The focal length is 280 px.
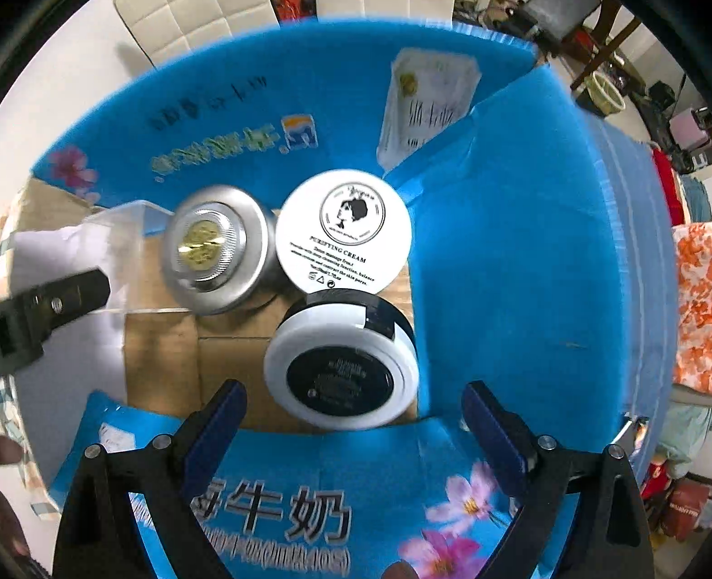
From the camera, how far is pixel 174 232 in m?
0.118

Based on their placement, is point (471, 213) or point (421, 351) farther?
point (421, 351)

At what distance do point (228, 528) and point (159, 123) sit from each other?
0.216 meters

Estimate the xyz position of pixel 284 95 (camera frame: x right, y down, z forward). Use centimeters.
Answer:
(-3.1, -8.8, 10.0)

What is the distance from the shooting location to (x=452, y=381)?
14.1 centimetres

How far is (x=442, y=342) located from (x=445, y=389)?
2.7cm

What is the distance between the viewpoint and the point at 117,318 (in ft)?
0.535

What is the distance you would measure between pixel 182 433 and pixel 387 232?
0.115 meters

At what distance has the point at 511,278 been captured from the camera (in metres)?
0.107

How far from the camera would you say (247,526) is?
0.323 feet

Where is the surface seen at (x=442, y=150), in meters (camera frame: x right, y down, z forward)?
(0.044, -0.073, 0.127)

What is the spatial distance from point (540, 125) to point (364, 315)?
0.111 metres

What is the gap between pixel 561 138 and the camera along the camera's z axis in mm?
74

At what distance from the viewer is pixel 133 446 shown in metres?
0.130

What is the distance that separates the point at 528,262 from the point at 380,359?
0.074 metres

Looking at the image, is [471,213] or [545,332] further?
[471,213]

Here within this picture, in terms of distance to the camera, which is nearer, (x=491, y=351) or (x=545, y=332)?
(x=545, y=332)

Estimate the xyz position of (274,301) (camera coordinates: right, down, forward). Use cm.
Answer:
(-5.1, 0.7, 17.2)

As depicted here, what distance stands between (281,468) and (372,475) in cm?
5.4

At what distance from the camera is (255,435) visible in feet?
0.510

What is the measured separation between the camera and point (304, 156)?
137 millimetres
